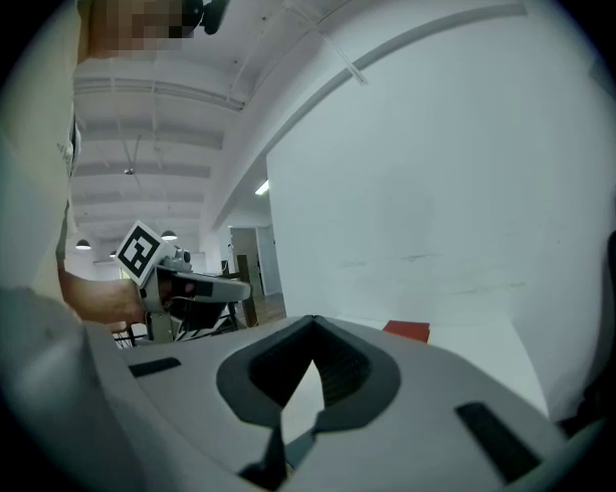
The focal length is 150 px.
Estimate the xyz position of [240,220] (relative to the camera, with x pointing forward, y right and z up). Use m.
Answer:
(4.243, -1.988, 0.753)

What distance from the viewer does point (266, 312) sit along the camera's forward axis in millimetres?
3050

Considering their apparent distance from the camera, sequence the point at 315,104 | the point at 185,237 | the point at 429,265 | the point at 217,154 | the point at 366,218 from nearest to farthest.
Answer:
the point at 429,265
the point at 366,218
the point at 315,104
the point at 217,154
the point at 185,237

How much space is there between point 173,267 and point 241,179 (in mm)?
1771

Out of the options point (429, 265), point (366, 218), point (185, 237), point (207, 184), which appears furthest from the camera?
point (185, 237)

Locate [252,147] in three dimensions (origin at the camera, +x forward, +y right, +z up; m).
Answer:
(1.374, -0.583, 1.034)

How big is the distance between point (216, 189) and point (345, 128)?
290.1 centimetres

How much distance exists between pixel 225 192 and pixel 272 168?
1.384 m

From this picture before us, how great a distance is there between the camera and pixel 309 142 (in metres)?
0.866

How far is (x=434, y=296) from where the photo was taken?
0.452m

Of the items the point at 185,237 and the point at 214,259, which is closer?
the point at 214,259

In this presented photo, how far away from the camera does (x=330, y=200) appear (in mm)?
788

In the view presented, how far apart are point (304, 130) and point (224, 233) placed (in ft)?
12.759

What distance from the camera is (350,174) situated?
0.683 metres

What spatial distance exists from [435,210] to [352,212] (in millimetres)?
358

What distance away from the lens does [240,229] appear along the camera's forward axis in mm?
4371

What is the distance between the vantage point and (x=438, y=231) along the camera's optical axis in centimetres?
43.7

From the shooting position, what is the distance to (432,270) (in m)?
0.459

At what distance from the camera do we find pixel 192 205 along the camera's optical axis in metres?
4.119

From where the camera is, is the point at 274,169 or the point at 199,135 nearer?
the point at 274,169

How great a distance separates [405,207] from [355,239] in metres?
0.265

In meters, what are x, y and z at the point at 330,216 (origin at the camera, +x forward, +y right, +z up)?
(0.796, 0.118, 0.159)

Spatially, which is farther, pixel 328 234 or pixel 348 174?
pixel 328 234
